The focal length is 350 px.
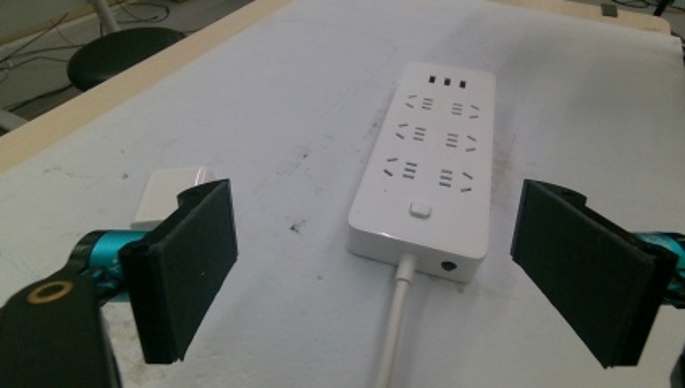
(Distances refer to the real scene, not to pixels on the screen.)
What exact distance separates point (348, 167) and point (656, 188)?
24.7 cm

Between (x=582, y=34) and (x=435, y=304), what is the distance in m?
0.449

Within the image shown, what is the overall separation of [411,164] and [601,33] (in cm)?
40.8

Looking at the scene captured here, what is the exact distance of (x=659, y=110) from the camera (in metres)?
0.346

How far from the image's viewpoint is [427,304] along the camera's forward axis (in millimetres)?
214

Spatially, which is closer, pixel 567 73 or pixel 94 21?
pixel 567 73

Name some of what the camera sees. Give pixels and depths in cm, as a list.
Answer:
- strip [432, 154]: 26.1 cm
- adapter [165, 194]: 26.2 cm

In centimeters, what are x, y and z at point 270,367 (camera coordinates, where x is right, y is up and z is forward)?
(-3.9, -9.5, 19.1)

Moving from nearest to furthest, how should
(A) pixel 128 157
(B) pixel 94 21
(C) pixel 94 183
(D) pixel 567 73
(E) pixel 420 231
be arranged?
(E) pixel 420 231, (C) pixel 94 183, (A) pixel 128 157, (D) pixel 567 73, (B) pixel 94 21

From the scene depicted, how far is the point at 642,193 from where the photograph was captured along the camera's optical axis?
274 millimetres

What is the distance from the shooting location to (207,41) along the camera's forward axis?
47.7 centimetres

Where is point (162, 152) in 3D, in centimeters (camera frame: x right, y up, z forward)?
(-15.9, 3.6, 30.7)

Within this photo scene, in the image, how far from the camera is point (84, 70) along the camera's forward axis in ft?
2.804

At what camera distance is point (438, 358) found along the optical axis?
0.636 ft

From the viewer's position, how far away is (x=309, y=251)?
24.0 centimetres

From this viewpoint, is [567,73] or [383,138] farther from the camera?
[567,73]

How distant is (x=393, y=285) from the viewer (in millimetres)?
223

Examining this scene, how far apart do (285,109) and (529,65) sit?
28.6 cm
